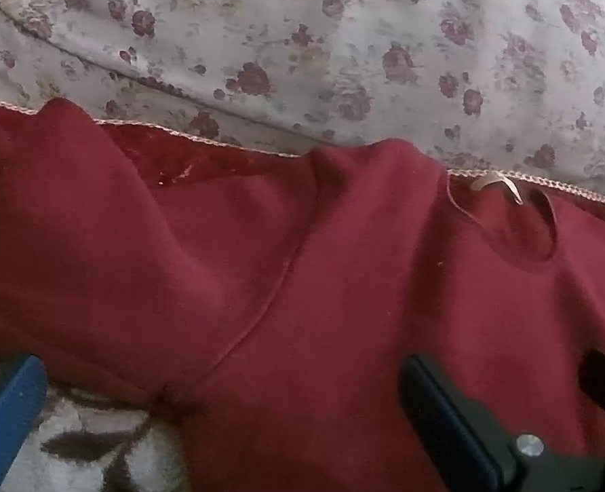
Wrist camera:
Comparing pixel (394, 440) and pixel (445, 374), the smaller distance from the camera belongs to pixel (445, 374).
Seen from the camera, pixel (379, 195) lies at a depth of 0.240 meters.
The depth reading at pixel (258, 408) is 0.136 meters.
